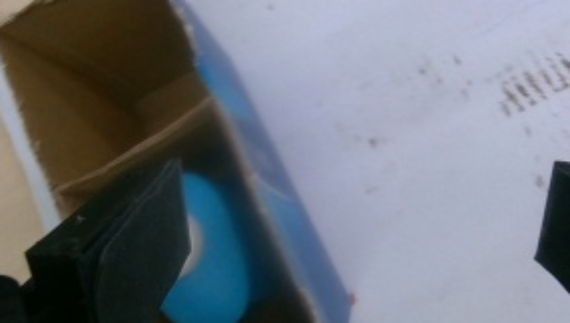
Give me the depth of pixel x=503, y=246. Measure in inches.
It's about 13.6 in away.

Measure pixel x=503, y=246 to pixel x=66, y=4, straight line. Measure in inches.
approx 14.0 in

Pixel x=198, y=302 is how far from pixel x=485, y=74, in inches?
About 11.7 in.

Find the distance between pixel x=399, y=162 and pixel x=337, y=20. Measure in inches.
Straight line: 5.4 in.

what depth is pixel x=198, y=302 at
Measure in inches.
About 8.3 in from the camera.

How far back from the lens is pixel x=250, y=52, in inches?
Somewhere near 15.5 in.

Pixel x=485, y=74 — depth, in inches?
Depth: 14.2 in.

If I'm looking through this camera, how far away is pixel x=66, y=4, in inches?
That's 10.2 in.

